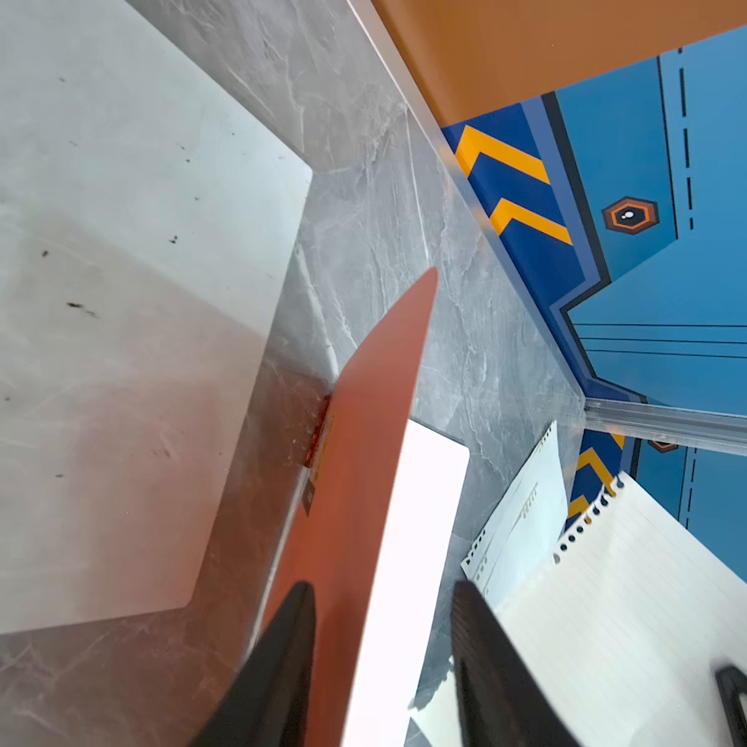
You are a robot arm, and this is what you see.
Give the lateral move that would center the gripper on the small frosted notebook @ (658,613). [cm] Format: JSON Positive means right.
=> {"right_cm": 20.9}
Give the up/down error between the gripper's forward axis and the small frosted notebook @ (658,613), measured in the wrist camera view. [cm] Format: JSON Positive means down.
=> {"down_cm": 21.3}
how far ahead of the gripper tips is the small frosted notebook @ (658,613) along its axis
[cm] Format: JSON
=> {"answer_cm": 14.3}
